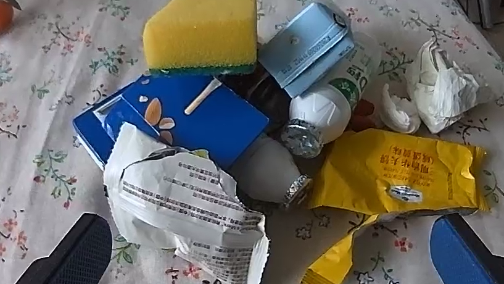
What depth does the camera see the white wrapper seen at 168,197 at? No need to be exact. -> around 18 centimeters
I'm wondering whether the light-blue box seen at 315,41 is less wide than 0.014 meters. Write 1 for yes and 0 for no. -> 0
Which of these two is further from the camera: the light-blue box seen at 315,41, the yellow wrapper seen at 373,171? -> the yellow wrapper
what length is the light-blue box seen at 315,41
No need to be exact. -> around 5 centimeters
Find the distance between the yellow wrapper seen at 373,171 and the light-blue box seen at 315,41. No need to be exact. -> around 9 centimeters
